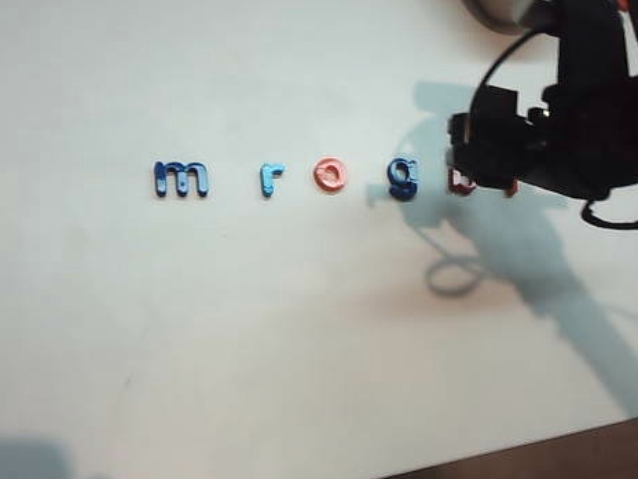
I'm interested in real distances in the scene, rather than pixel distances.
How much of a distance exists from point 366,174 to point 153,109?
159 millimetres

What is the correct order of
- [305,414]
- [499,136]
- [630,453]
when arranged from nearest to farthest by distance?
[499,136], [305,414], [630,453]

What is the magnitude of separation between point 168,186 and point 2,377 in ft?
0.499

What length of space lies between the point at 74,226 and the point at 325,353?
17.6 cm

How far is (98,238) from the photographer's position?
393 mm

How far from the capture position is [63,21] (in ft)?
1.462

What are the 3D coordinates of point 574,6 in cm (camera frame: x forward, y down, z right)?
(37.2, -13.8, 15.1)

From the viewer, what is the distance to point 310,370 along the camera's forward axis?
40.0cm

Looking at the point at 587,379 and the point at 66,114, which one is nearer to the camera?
the point at 66,114

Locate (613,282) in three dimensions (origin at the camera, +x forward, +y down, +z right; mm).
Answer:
(504, 35, 241)

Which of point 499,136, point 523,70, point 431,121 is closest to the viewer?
point 499,136

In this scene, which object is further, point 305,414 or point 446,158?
point 446,158

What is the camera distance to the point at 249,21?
495 mm

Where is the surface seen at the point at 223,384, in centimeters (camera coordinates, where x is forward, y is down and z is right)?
(38.1, 8.9, -5.9)

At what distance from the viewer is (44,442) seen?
342 mm

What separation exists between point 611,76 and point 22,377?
1.235 feet

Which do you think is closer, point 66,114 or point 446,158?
point 66,114

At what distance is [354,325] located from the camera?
42.2cm

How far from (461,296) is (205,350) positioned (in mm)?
191

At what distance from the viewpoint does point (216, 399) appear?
1.236 ft

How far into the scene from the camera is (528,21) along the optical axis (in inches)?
15.54

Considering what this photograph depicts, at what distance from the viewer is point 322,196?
1.487ft

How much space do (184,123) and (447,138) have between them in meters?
0.210
